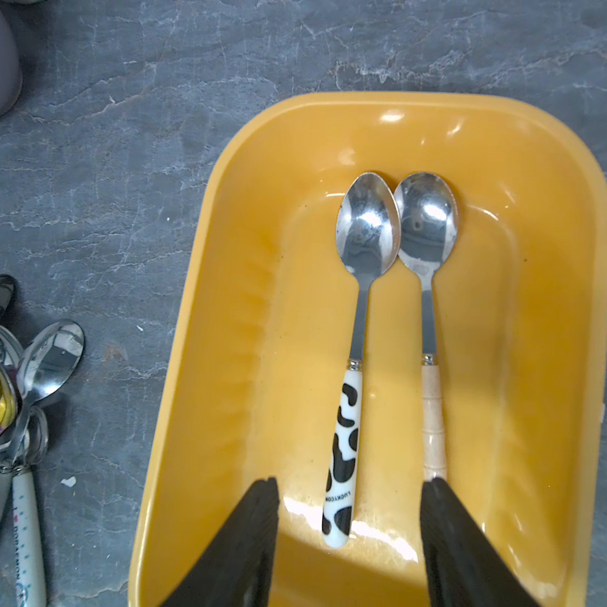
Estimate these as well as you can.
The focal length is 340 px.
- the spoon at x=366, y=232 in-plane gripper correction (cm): right by 0.8, then up by 3.7
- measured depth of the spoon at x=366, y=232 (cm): 18.3
